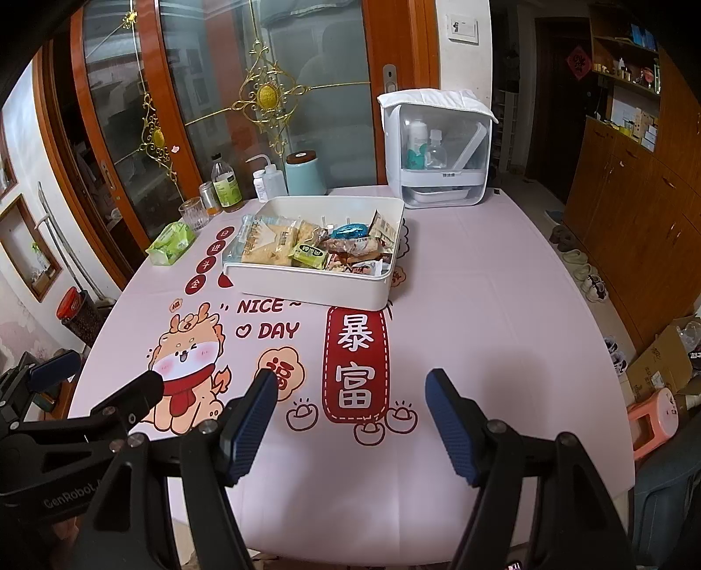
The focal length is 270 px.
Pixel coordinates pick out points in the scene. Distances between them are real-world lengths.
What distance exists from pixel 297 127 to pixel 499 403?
81.3 cm

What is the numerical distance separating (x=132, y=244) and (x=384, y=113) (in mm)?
1404

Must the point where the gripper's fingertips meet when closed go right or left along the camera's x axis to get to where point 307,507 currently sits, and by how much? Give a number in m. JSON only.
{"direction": "left", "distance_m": 0.052}

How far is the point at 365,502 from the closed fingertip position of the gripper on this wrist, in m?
0.227

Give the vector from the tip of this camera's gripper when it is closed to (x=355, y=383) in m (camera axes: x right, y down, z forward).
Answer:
(0.004, 0.074, 0.224)

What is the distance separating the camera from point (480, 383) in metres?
0.328

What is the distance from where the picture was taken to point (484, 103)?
1.734 ft

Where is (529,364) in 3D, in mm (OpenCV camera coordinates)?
(270, 95, 334)

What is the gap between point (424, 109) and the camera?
18.04 inches

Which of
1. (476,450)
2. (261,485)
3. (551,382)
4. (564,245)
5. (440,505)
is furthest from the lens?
(564,245)

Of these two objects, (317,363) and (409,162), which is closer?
(317,363)

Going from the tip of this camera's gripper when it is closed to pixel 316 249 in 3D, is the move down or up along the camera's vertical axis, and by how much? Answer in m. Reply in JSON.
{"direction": "up", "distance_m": 0.131}

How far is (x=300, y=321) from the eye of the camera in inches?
17.04

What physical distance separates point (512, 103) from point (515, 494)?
358.1 centimetres

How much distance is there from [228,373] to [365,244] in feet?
1.106

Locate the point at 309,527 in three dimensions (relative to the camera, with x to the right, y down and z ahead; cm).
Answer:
(-4.9, 26.1, 22.6)

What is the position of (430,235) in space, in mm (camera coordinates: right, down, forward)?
(173, -145, 558)

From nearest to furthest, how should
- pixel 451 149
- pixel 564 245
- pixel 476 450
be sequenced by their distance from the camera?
pixel 476 450, pixel 451 149, pixel 564 245

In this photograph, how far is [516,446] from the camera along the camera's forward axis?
6.6cm

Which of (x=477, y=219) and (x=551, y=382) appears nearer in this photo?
(x=551, y=382)

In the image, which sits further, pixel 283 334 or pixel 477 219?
pixel 477 219

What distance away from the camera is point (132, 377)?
0.376 metres

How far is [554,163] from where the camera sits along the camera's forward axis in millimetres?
2040

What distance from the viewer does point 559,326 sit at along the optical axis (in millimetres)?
366

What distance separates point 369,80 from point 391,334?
661 mm

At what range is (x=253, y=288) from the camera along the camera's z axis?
0.463 m

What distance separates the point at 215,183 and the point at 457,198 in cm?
68.1
